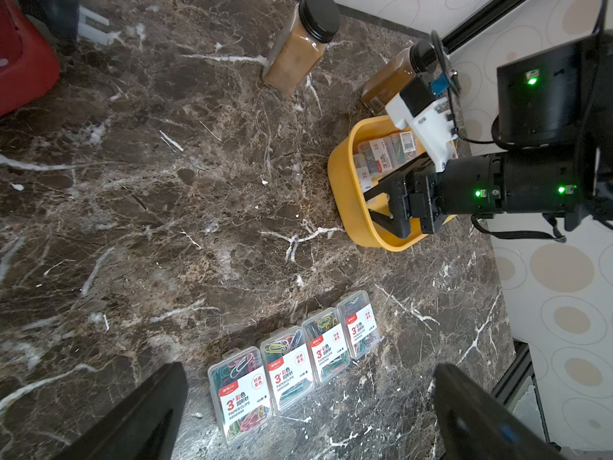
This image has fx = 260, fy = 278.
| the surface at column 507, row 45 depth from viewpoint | 56.3 cm |
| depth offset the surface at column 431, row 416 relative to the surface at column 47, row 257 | 21.8 cm |
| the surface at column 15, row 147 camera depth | 20.2 cm |
